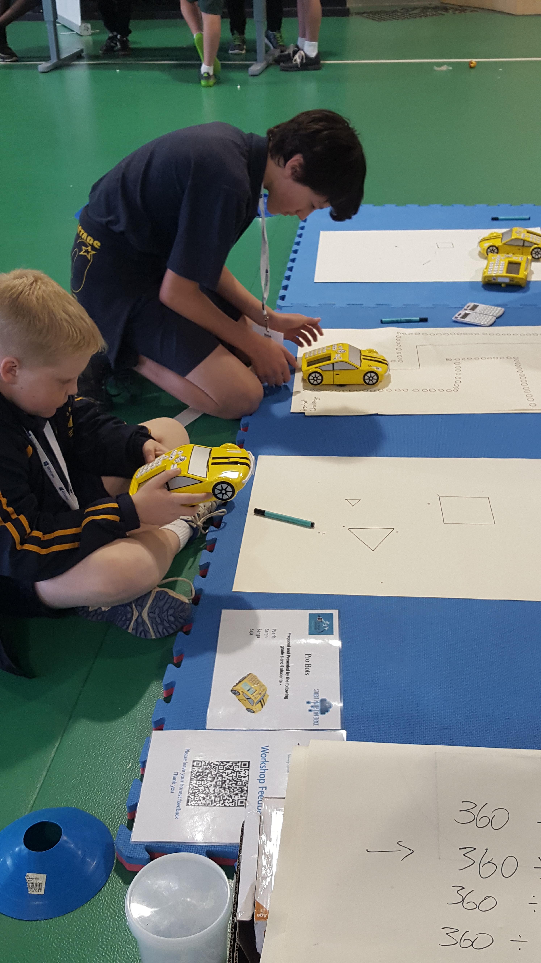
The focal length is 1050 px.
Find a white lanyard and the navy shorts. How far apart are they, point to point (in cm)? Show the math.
White lanyard: pixel (263, 264), depth ≈ 260.8 cm
Navy shorts: pixel (135, 302), depth ≈ 244.0 cm
Offset in the image plane ≈ 32.2 cm
Depth offset = 260.8 − 244.0 = 16.8 cm
Distance = √(offset in the image plane² + depth offset²) = √(32.2² + 16.8²) = 36.3 cm
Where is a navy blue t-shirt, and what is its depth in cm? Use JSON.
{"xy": [186, 196], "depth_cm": 224.5}
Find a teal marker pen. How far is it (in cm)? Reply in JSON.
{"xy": [284, 518], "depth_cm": 211.6}
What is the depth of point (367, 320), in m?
2.806
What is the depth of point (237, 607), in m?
1.942
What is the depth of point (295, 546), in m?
2.056
